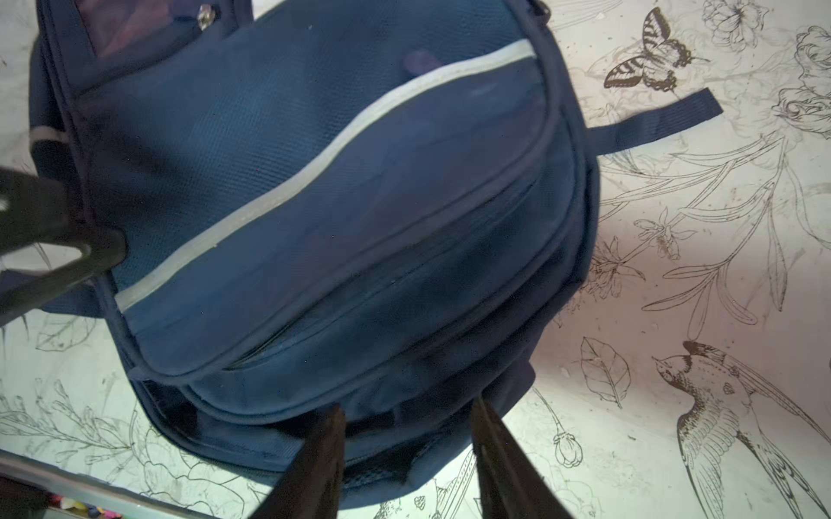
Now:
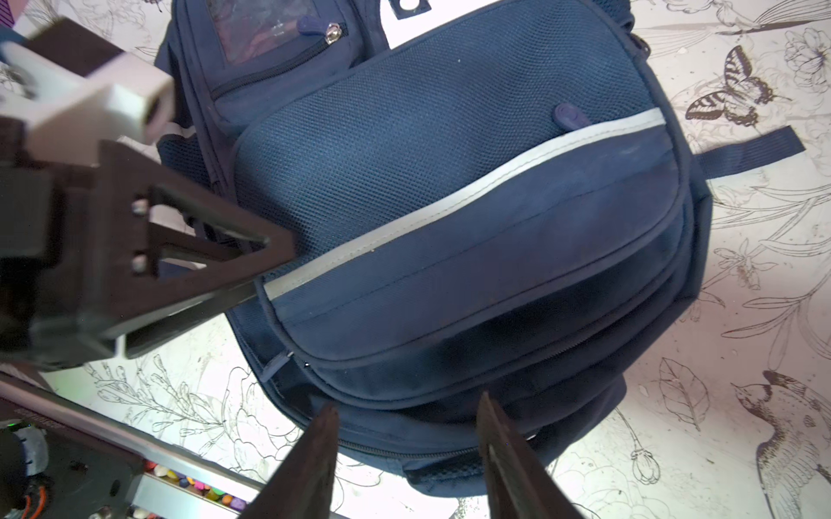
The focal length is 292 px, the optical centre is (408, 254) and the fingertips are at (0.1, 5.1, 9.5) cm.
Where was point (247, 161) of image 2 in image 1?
[100, 164]
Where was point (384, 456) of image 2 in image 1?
[266, 476]
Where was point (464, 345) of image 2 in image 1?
[333, 347]
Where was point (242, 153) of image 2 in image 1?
[95, 156]
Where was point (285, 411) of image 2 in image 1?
[165, 433]
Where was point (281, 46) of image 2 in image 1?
[152, 35]
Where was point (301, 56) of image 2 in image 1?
[174, 44]
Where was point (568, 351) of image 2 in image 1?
[450, 343]
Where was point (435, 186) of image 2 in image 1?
[282, 165]
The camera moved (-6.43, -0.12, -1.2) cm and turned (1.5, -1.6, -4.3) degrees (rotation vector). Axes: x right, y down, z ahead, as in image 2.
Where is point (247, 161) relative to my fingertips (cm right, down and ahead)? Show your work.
Match in image 1: (100, 164)
Lens distortion: small
Corrected for the turn = (100, 164) rotated by (-1.5, 1.6, 4.3) degrees = (126, 153)
Shift in x = 126 - 247 = -121 px
Pixels from centre = 126 - 408 = -282 px
Depth = (focal length * move right - pixels from centre * move ahead) / shift = (292 * (-6.43) - (-282) * (-1.2)) / (-121) = (-1877.56 - 338.4) / (-121) = -2215.96 / (-121) = 18.3 cm
Right of the camera: about -10.1 cm
Down from the camera: about -5.5 cm
Offset = (right, down, depth) - fingertips = (-10.1, -5.5, 18.3) - (0.1, 5.1, 9.5) = (-10.2, -10.6, 8.8) cm
If I closed now, would that point be between the fingertips? no
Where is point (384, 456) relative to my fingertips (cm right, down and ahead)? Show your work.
Match in image 1: (266, 476)
Lens distortion: small
Corrected for the turn = (266, 476) rotated by (-1.5, 1.6, 4.3) degrees = (257, 474)
Shift in x = 257 - 384 = -127 px
Pixels from centre = 257 - 408 = -151 px
Depth = (focal length * move right - pixels from centre * move ahead) / shift = (292 * (-6.43) - (-151) * (-1.2)) / (-127) = (-1877.56 - 181.2) / (-127) = -2058.76 / (-127) = 16.2 cm
Right of the camera: about -1.3 cm
Down from the camera: about 10.5 cm
Offset = (right, down, depth) - fingertips = (-1.3, 10.5, 16.2) - (0.1, 5.1, 9.5) = (-1.4, 5.4, 6.7) cm
If I closed now, would that point be between the fingertips? no
